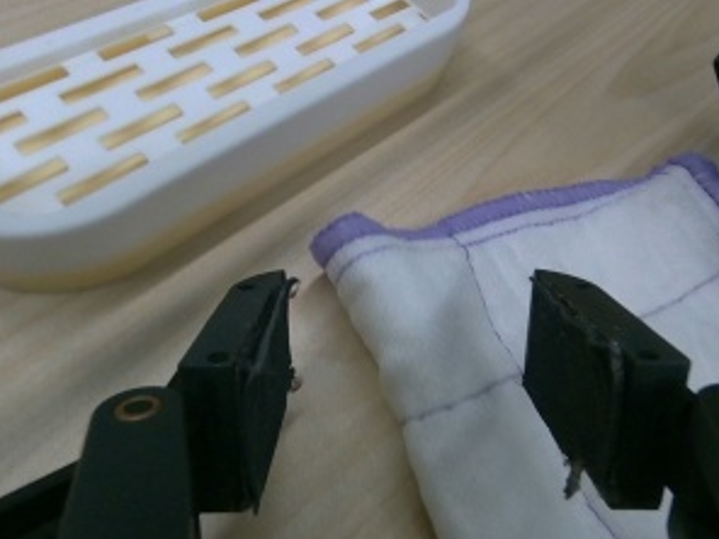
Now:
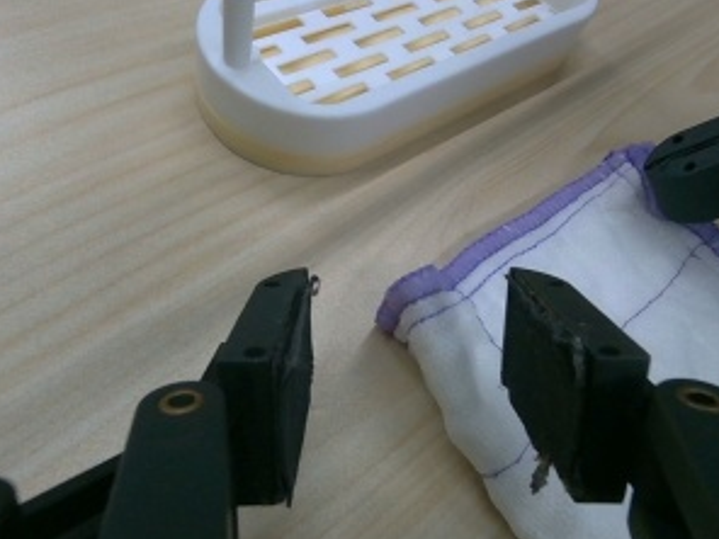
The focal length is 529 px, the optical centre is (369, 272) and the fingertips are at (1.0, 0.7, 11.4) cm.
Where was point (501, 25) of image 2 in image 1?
[351, 43]
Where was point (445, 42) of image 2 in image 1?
[269, 77]
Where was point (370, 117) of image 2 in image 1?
[137, 209]
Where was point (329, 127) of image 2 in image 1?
[63, 239]
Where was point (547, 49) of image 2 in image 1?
[414, 68]
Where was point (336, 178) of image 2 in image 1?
[107, 288]
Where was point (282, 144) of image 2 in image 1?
[2, 266]
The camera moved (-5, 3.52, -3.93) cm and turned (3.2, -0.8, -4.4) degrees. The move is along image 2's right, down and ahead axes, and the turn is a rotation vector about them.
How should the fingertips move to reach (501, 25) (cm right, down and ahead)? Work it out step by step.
Match in image 1: (351, 43)
Lens distortion: small
Corrected for the turn = (351, 43) rotated by (-3.2, 0.8, 4.4) degrees = (375, 77)
Shift in x = 375 − 501 = -126 px
Pixels from centre = 375 − 369 = 6 px
Depth = (focal length × move right − pixels from centre × move ahead) ÷ shift = (529 × (-5) − 6 × (-3.93)) ÷ (-126) = (-2645 − (-23.58)) ÷ (-126) = -2621.42 ÷ (-126) = 20.8 cm
Right of the camera = (x − centre x) × depth ÷ focal length = (501 − 369) × 20.8 ÷ 529 = 5.2 cm
Down from the camera = (y − centre y) × depth ÷ focal length = (25 − 272) × 20.8 ÷ 529 = -9.7 cm
From the fingertips = (right, down, depth) − fingertips = (5.2, -9.7, 20.8) − (1.0, 0.7, 11.4) = (4.2, -10.4, 9.4) cm
Between the fingers? no
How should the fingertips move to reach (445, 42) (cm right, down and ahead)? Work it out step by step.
Match in image 1: (269, 77)
Lens distortion: small
Corrected for the turn = (269, 77) rotated by (-3.2, 0.8, 4.4) degrees = (292, 104)
Shift in x = 292 − 445 = -153 px
Pixels from centre = 292 − 369 = -77 px
Depth = (focal length × move right − pixels from centre × move ahead) ÷ shift = (529 × (-5) − (-77) × (-3.93)) ÷ (-153) = (-2645 − 302.61) ÷ (-153) = -2947.61 ÷ (-153) = 19.3 cm
Right of the camera = (x − centre x) × depth ÷ focal length = (445 − 369) × 19.3 ÷ 529 = 2.8 cm
Down from the camera = (y − centre y) × depth ÷ focal length = (42 − 272) × 19.3 ÷ 529 = -8.4 cm
From the fingertips = (right, down, depth) − fingertips = (2.8, -8.4, 19.3) − (1.0, 0.7, 11.4) = (1.8, -9.1, 7.9) cm
Between the fingers? no
